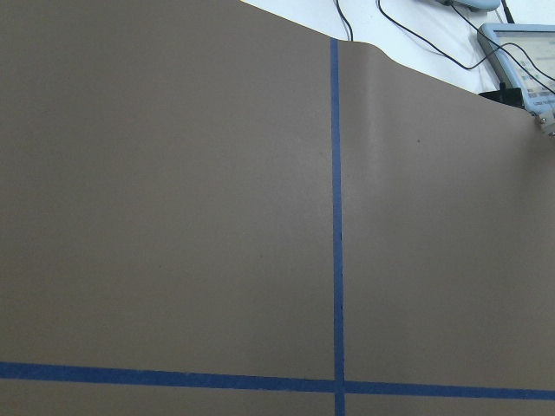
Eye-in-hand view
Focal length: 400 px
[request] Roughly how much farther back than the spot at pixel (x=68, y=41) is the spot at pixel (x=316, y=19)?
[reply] Depth difference is 31 centimeters.
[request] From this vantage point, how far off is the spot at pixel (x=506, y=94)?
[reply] The depth is 75 centimeters.
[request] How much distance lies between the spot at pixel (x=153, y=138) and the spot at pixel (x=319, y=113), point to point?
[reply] roughly 19 centimeters
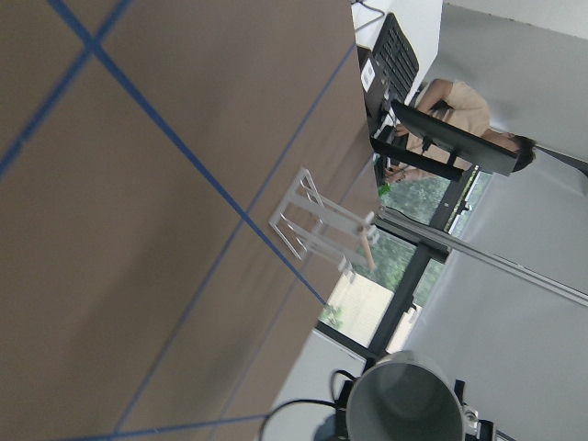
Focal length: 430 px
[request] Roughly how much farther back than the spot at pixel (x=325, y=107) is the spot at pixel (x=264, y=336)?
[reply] Depth difference is 23 centimeters.
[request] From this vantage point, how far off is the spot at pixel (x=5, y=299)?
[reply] The depth is 41 centimeters.
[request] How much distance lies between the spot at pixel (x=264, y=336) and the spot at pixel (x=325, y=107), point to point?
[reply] roughly 57 centimeters
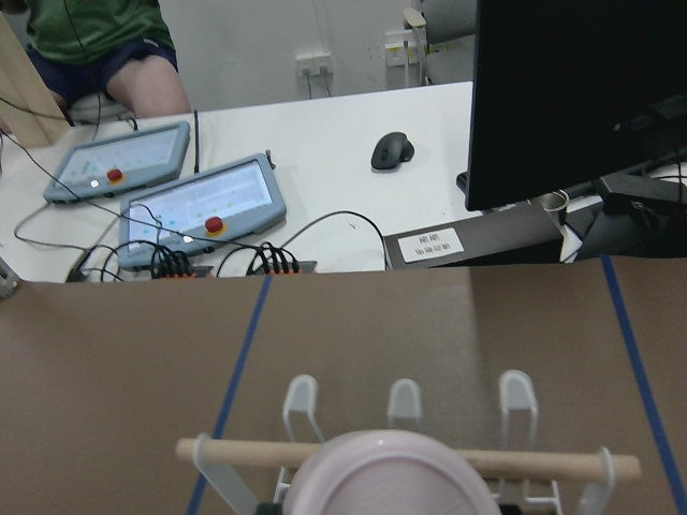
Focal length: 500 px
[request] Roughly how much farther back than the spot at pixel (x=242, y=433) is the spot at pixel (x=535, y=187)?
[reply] Depth difference is 12 centimeters.
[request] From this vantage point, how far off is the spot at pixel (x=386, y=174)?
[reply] The depth is 93 centimeters.
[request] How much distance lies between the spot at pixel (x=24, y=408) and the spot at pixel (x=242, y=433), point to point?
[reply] roughly 27 centimeters
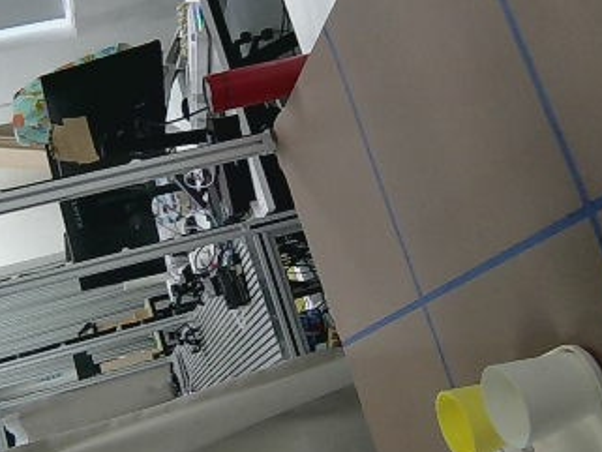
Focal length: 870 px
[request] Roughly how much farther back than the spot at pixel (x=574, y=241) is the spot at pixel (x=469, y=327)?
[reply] Depth difference is 23 centimeters.
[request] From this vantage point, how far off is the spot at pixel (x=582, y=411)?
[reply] The depth is 78 centimeters.
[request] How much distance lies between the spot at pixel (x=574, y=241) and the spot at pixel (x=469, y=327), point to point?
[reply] roughly 26 centimeters
